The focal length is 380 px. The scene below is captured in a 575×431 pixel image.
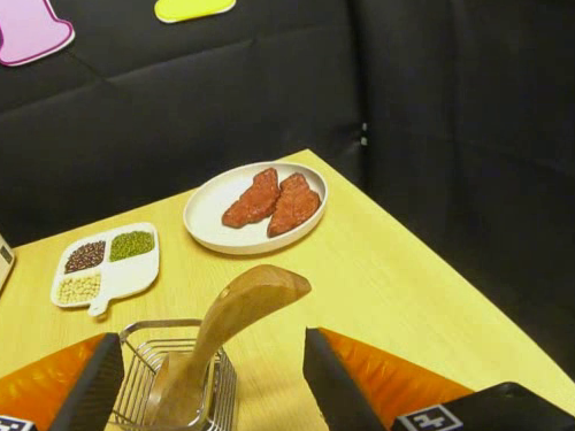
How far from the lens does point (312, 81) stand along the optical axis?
0.78m

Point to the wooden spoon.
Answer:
(223, 335)

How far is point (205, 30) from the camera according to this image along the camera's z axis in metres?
0.60

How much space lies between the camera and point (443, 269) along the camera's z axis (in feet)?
1.21

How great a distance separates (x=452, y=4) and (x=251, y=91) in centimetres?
48.2

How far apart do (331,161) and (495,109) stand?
440 millimetres

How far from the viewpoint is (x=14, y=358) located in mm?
320

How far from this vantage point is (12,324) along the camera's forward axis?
37.0cm

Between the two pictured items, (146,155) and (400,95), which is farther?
(400,95)

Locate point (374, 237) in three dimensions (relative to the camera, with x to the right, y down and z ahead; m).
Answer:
(0.106, 0.031, 0.436)

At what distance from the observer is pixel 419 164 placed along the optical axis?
2.759ft

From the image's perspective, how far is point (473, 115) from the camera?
66.9 centimetres

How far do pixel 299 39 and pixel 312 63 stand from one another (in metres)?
0.07

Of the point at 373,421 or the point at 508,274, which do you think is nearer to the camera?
the point at 373,421

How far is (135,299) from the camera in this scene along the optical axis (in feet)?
1.31

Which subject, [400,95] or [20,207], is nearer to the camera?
[20,207]

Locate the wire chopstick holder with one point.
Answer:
(182, 386)

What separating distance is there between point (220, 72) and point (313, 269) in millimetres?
488

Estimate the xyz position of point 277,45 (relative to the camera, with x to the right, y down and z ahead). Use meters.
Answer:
(-0.006, -0.403, 0.697)
